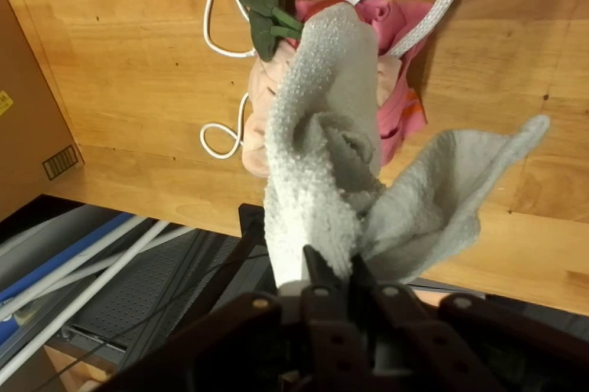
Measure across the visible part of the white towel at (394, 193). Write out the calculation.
True size ≈ 9.4 cm
Edges: (267, 122), (475, 239)
Apparent size = sqrt((475 - 267)^2 + (239 - 122)^2) = 239 px
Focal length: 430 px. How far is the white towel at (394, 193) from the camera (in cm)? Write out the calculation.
Depth = focal length * true size / apparent size = 430 * 9.4 / 239 = 16.9 cm
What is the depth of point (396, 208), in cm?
16.4
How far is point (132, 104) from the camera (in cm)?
73.0
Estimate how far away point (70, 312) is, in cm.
135.4
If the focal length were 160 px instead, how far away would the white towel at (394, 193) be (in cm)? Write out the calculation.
Depth = focal length * true size / apparent size = 160 * 9.4 / 239 = 6.3 cm
